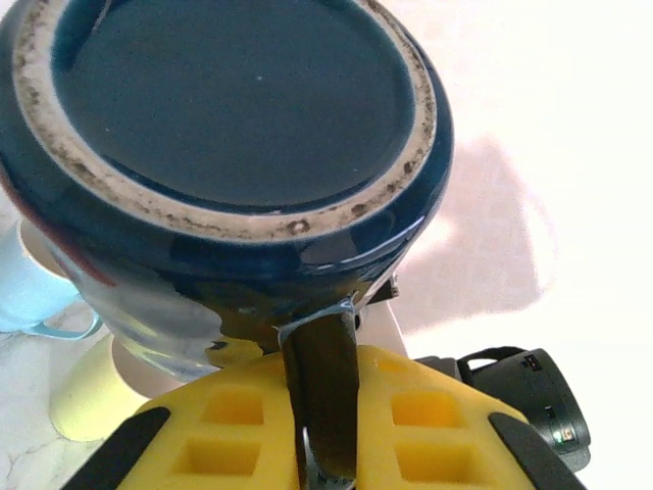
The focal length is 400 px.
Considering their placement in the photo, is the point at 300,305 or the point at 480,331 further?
the point at 480,331

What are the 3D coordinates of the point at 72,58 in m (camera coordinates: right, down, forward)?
(-0.036, -0.027, 0.057)

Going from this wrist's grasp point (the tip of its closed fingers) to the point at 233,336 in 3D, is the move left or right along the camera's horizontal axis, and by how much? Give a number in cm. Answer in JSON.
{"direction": "left", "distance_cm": 1.8}

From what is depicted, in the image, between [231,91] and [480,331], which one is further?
[480,331]

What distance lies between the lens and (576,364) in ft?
1.902

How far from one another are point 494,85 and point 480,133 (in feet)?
0.223

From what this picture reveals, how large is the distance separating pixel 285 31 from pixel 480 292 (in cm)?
59.6

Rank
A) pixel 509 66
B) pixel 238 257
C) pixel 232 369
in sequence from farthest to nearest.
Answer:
pixel 509 66
pixel 232 369
pixel 238 257

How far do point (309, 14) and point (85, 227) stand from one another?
51mm

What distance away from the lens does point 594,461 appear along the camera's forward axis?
51.6 centimetres

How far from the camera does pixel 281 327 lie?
0.066 metres

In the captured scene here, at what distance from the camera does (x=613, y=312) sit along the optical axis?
56.4 centimetres

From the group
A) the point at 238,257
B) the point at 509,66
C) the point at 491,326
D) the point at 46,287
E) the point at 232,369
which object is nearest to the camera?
the point at 238,257

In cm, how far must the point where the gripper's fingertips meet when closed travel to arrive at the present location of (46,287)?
32.7

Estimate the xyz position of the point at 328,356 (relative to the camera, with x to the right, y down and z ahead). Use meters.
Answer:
(0.000, 0.019, 0.066)

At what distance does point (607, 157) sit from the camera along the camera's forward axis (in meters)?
0.540

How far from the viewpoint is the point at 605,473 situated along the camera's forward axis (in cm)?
53.9

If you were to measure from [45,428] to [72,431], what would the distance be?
0.024 metres

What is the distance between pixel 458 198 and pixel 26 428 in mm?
564

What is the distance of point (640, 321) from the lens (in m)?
0.556

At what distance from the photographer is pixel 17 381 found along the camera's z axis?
351 mm

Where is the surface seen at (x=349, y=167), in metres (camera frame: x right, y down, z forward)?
(0.004, -0.011, 0.059)

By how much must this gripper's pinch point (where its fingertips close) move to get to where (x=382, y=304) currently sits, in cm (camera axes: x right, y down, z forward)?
(2.6, 0.0, 9.7)

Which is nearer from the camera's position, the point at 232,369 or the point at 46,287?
the point at 232,369

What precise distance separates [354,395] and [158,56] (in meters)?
0.062

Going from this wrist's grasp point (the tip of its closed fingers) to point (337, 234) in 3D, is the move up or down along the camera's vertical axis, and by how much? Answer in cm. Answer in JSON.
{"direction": "up", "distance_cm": 3.1}

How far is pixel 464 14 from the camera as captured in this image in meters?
0.559
